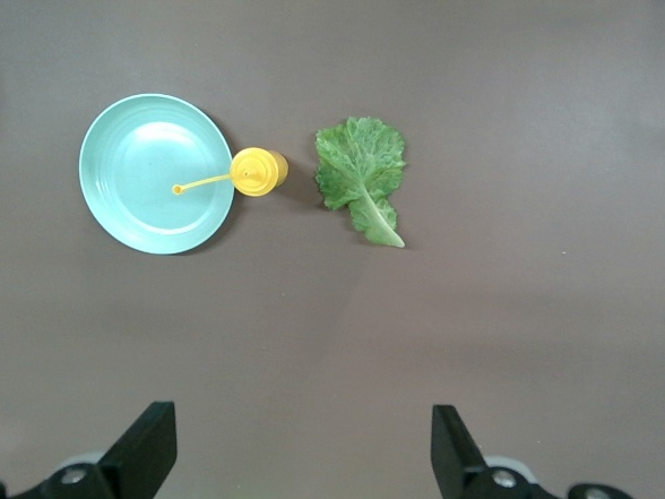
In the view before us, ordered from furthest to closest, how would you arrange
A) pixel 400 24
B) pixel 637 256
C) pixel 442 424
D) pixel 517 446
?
pixel 517 446, pixel 637 256, pixel 400 24, pixel 442 424

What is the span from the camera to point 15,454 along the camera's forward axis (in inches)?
25.93

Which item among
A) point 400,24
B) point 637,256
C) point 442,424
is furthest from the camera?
point 637,256

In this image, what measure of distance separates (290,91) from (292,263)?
0.221m

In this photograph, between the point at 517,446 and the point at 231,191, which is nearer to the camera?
the point at 231,191

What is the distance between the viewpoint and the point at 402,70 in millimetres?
541

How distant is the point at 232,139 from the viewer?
0.564 meters

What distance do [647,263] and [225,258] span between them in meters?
0.564

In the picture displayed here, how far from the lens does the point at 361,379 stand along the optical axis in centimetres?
61.7

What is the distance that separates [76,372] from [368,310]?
43.3 cm

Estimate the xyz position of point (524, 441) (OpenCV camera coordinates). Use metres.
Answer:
(0.279, 0.280, 0.625)

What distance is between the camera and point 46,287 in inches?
24.02

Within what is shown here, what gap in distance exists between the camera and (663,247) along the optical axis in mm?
568

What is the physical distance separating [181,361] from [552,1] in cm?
67.0

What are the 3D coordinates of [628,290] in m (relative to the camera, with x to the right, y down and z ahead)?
(0.398, 0.055, 0.580)

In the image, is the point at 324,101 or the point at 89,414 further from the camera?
the point at 89,414

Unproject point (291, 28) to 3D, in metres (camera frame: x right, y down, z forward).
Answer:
(-0.051, -0.270, 0.538)

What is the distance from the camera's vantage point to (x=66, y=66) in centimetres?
55.5

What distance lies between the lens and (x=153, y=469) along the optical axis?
5.19 inches

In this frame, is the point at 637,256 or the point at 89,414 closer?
the point at 637,256

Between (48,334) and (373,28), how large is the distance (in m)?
0.608

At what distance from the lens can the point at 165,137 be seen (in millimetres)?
560
